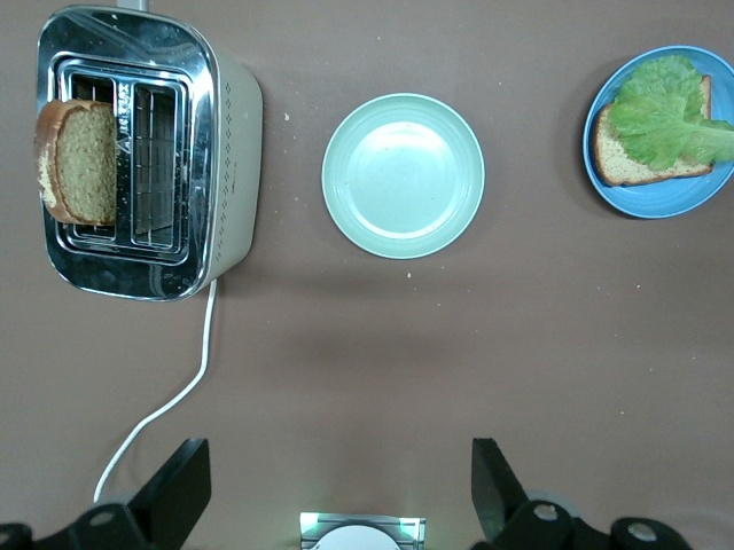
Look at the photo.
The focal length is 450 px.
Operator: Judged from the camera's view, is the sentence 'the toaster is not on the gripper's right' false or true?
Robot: True.
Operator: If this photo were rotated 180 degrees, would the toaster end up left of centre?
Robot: No.
